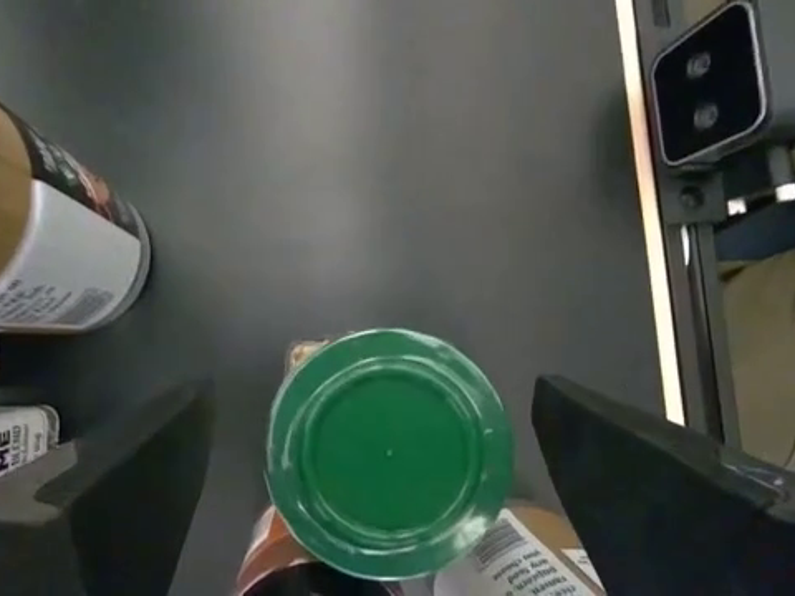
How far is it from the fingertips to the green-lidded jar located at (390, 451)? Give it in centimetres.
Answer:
2.1
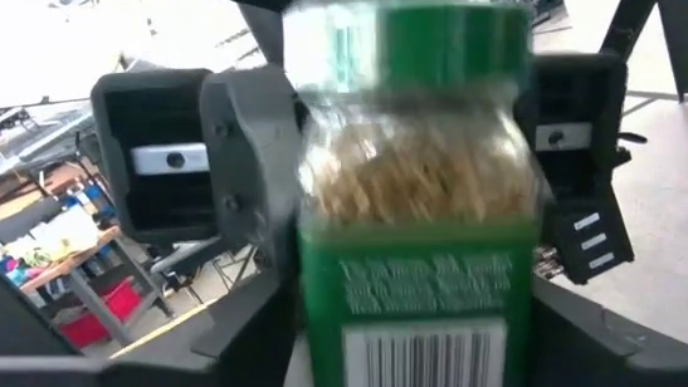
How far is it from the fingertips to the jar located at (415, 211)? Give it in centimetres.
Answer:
4.4
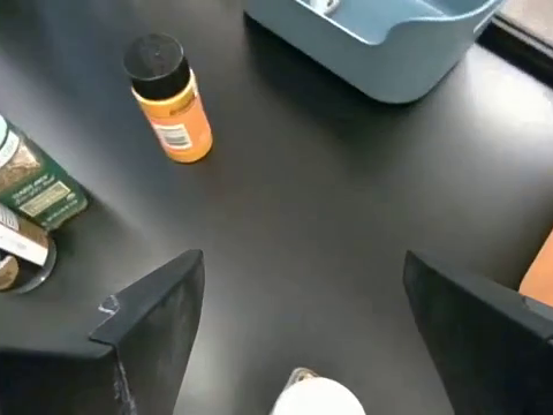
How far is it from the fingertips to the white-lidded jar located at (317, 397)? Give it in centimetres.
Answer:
10.0
